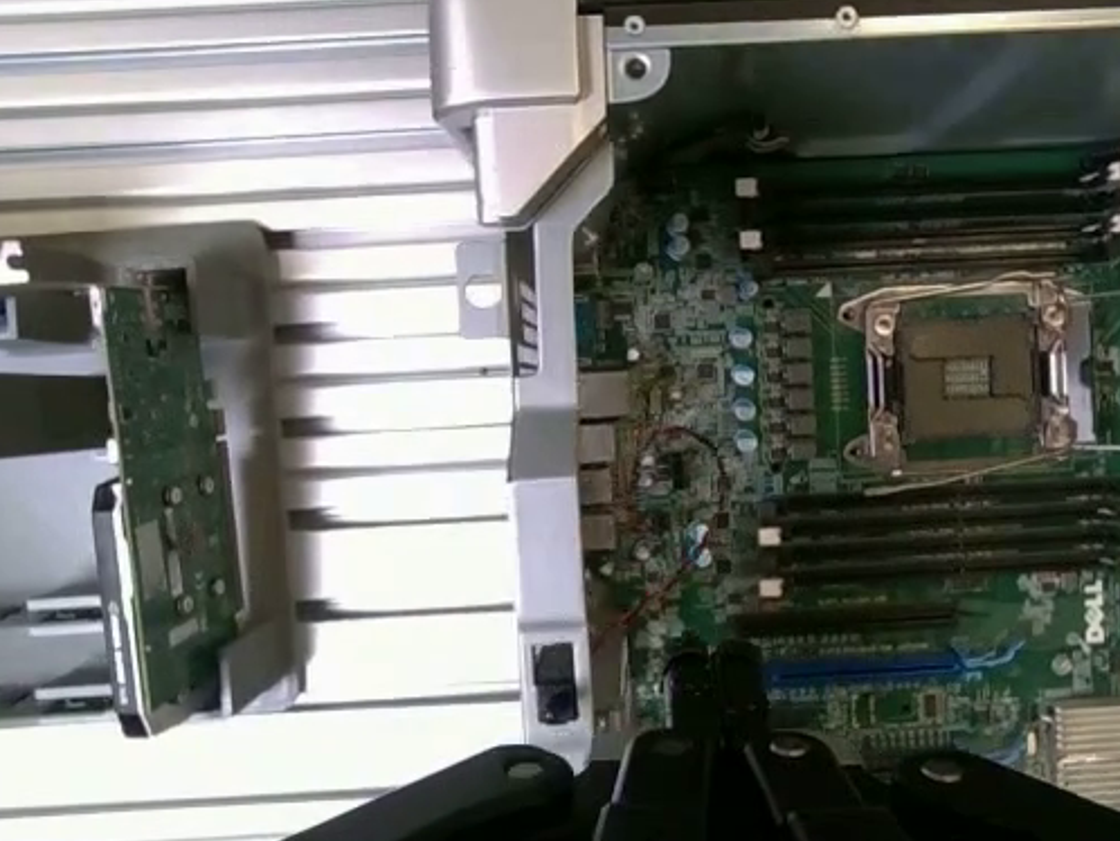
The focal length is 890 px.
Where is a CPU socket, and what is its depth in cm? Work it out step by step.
Pixel: (968, 372)
Opposite edges: (866, 381), (1066, 369)
Apparent span = √((1066 - 866)² + (381 - 369)²) = 200 px
Physical span ≈ 8.1 cm
Distance from the camera = focal length × physical span / apparent span = 890 × 8.1 / 200 = 36.0 cm
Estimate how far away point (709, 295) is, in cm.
35.7
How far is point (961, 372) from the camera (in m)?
0.358
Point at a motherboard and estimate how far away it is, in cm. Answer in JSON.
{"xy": [911, 423], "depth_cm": 35.8}
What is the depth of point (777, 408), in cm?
35.9
